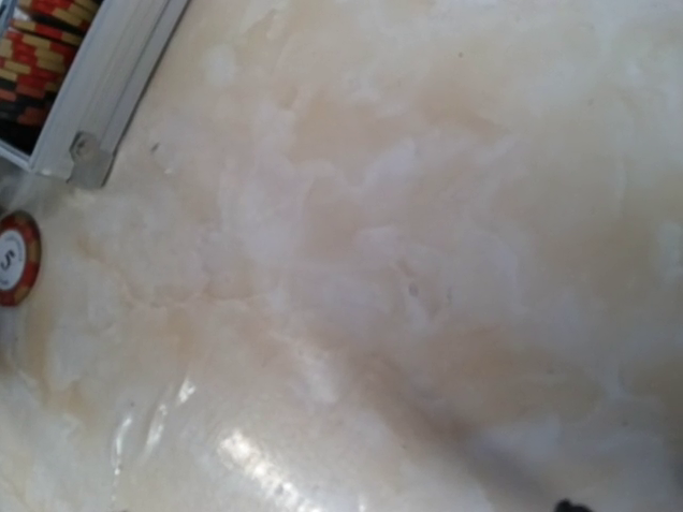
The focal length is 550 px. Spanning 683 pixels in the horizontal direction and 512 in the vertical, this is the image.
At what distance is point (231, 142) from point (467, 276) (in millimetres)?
89

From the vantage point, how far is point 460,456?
13.6 cm

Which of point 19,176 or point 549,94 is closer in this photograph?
point 549,94

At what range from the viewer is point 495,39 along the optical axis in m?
0.148

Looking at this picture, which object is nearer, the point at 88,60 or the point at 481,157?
the point at 481,157

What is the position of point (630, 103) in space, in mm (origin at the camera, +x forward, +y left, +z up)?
(131, -76, 40)

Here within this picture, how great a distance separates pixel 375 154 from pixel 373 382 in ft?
0.213

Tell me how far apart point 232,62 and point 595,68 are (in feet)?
0.385

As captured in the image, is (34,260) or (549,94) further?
(34,260)

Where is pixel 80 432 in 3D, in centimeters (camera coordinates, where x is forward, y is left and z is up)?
(18.8, 9.8, -6.6)

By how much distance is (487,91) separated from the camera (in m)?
0.147

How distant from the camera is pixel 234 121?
0.585ft

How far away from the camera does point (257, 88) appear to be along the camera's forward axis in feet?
0.580

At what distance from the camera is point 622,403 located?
0.122 metres

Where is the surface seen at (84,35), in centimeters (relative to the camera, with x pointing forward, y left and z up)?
(17.5, 9.1, 7.8)

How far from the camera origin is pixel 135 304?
0.604 ft

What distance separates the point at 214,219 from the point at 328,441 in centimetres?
7.9

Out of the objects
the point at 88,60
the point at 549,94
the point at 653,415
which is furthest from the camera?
the point at 88,60

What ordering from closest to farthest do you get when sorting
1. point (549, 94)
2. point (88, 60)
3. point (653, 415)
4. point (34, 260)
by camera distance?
point (653, 415) → point (549, 94) → point (88, 60) → point (34, 260)

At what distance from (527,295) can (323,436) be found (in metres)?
0.068

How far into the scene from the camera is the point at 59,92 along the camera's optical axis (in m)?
0.167

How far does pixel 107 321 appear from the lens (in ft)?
0.618

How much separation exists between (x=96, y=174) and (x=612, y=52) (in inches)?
6.95
